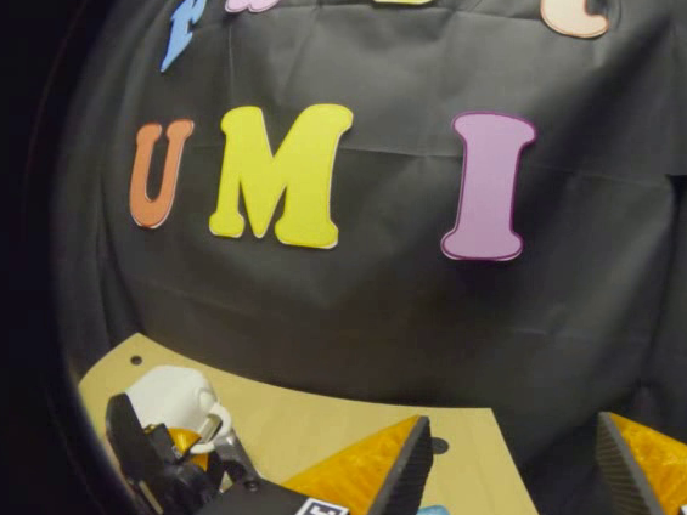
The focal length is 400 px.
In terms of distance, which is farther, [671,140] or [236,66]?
[236,66]

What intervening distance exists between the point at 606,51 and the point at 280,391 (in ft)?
3.773

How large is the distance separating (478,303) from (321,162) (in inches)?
17.75

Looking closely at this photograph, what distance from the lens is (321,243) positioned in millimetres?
809

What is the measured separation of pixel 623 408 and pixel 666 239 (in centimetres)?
50.3

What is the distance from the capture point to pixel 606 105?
65.6cm

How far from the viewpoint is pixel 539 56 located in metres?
0.664

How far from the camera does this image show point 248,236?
2.807ft

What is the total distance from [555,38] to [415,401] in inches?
37.90

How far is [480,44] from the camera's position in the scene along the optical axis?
0.689m

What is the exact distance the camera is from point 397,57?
2.386 feet

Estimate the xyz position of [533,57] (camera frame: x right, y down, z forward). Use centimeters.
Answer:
(34.3, -48.4, 66.7)

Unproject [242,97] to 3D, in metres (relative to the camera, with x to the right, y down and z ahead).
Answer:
(-0.264, -0.397, 0.831)

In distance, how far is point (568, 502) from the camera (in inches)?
32.02

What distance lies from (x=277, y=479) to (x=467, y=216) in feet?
2.124

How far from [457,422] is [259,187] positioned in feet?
2.297

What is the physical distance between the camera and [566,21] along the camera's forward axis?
2.116 ft

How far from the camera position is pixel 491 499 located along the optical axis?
0.510 metres

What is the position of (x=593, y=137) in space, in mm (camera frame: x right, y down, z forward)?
(493, -300, 676)
